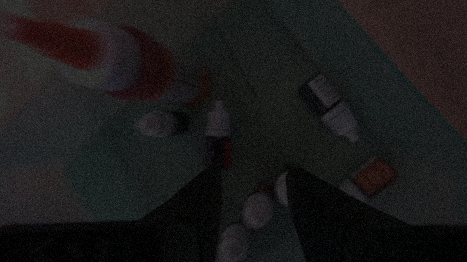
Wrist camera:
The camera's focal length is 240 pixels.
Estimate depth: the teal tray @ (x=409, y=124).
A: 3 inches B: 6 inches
B
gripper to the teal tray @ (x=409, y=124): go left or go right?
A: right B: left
A
